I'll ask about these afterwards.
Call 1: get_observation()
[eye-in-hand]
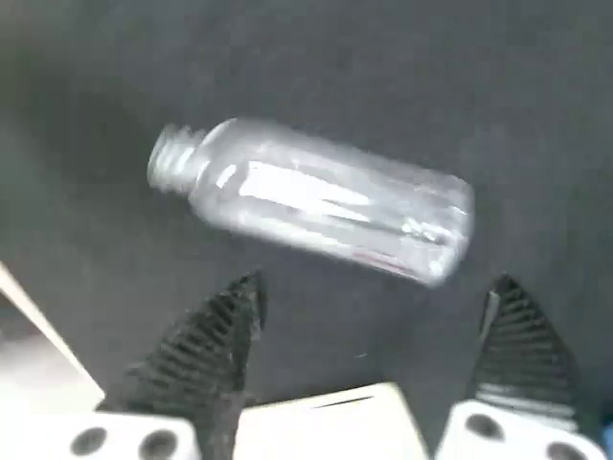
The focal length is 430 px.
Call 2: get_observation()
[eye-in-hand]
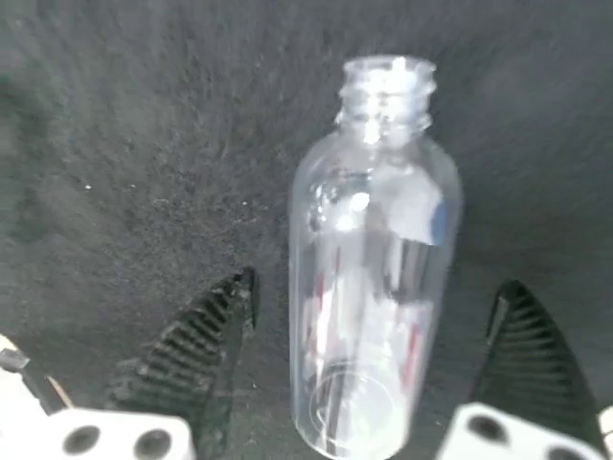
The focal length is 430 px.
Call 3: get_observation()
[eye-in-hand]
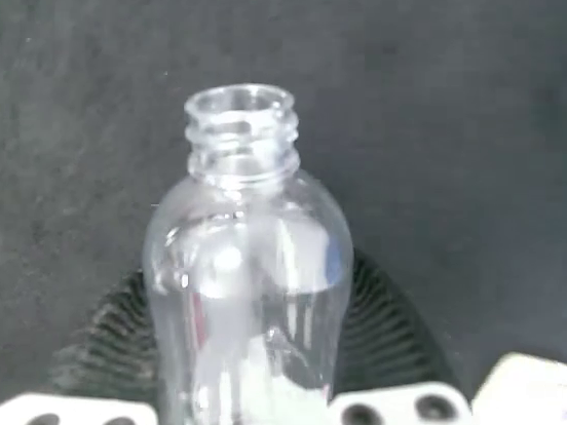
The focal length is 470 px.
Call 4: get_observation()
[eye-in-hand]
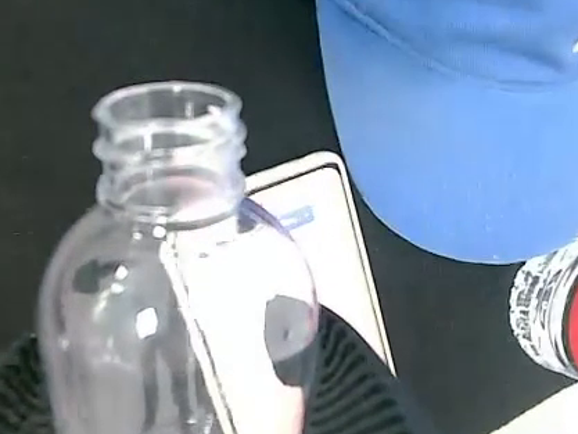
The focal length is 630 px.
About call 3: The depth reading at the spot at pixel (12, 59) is 12.8 cm.
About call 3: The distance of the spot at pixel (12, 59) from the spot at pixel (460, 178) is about 14.1 cm.
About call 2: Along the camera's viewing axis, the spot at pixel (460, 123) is 11.6 cm out.
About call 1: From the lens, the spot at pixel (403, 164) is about 17.6 cm away.
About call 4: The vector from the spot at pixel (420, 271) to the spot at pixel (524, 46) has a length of 9.5 cm.
